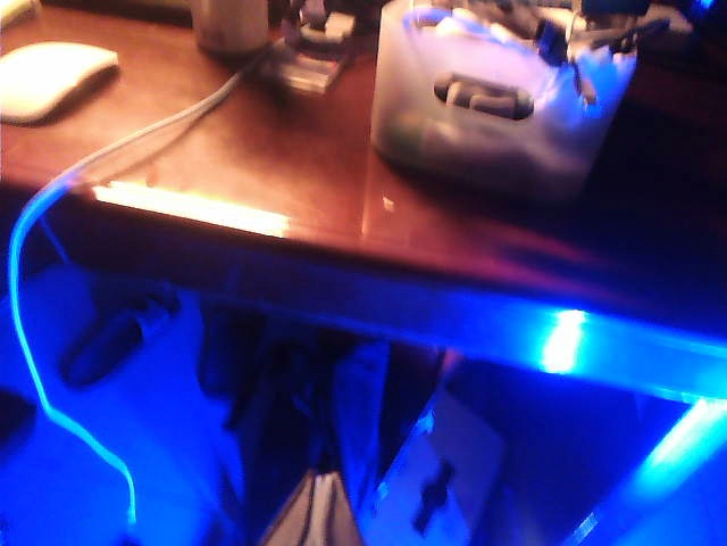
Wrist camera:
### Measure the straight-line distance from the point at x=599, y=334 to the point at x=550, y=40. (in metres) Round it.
0.16 metres

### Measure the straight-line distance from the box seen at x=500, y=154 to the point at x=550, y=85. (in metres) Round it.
0.05 metres

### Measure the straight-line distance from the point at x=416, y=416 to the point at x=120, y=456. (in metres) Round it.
0.59 metres

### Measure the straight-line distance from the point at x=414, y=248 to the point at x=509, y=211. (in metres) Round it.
0.07 metres

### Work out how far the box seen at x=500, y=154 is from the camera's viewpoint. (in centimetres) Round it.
32 centimetres

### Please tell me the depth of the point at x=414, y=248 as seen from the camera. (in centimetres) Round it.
29 centimetres

